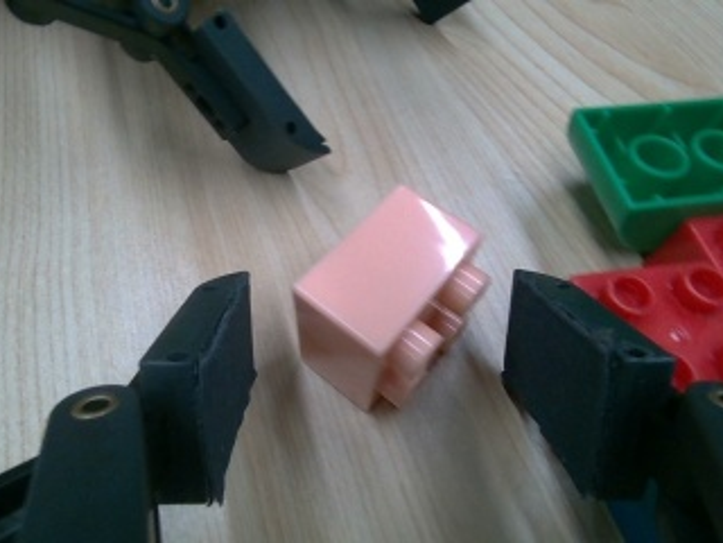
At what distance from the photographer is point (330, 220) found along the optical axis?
13.0 centimetres

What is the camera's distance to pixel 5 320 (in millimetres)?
109

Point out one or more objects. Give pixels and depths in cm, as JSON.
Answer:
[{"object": "pink brick", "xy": [385, 295], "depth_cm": 7.7}, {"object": "green brick", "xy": [690, 159], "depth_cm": 12.0}]

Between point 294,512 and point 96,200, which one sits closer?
point 294,512

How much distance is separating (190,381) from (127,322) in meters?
0.06

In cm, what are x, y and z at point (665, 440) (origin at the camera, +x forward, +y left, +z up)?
(6.6, -4.0, -2.2)

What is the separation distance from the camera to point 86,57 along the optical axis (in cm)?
15.9

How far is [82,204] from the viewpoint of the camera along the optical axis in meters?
0.13

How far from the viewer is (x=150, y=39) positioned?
0.333 ft

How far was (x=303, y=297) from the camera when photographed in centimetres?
7.7

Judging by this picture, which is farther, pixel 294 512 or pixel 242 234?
pixel 242 234

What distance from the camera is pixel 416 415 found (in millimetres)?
104

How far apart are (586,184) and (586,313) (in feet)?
0.26

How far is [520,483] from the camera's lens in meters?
0.10

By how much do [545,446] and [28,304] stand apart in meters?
0.12

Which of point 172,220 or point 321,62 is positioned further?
point 321,62

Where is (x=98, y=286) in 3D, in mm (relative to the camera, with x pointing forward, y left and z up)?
(115, 64, -4)

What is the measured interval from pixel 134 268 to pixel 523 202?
103 millimetres
